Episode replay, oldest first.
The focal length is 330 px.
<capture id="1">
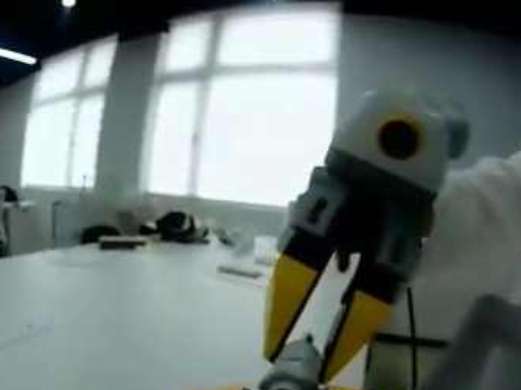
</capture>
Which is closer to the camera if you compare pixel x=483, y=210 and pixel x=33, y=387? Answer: Pixel x=483, y=210, I think.
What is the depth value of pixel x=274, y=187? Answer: Around 2516 mm.
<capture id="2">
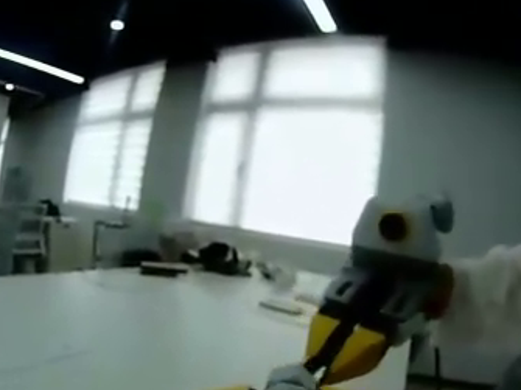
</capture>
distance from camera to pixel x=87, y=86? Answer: That's 3827 mm.
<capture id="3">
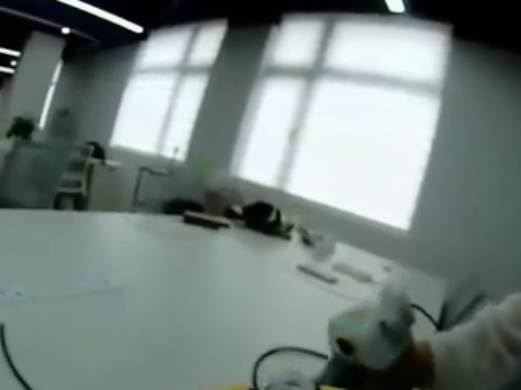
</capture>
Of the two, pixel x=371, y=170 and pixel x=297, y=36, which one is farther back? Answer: pixel x=297, y=36
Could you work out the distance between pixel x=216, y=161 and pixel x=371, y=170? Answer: roughly 1456 mm
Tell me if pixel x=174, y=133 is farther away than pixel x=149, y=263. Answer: Yep.
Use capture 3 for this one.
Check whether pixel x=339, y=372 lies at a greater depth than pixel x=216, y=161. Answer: Nope.
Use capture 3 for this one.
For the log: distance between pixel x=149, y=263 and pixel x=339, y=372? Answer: 624 mm or so.
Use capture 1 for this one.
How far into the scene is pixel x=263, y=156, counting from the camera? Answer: Estimated at 2541 mm.
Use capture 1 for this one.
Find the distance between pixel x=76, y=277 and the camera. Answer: Its depth is about 843 mm.
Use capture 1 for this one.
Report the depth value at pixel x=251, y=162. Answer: Approximately 2573 mm.
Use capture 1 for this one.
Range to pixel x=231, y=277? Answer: It's roughly 1046 mm from the lens.
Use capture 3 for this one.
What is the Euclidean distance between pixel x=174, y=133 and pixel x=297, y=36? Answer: About 1610 mm apart.
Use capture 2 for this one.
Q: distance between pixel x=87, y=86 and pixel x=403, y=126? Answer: Somewhere around 3843 mm.
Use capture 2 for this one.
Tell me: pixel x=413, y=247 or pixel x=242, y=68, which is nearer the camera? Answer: Pixel x=413, y=247 is the nearer one.
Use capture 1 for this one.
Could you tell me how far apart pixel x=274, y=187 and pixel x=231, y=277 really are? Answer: My estimate is 1520 mm.
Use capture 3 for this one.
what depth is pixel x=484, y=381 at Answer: About 235 mm.
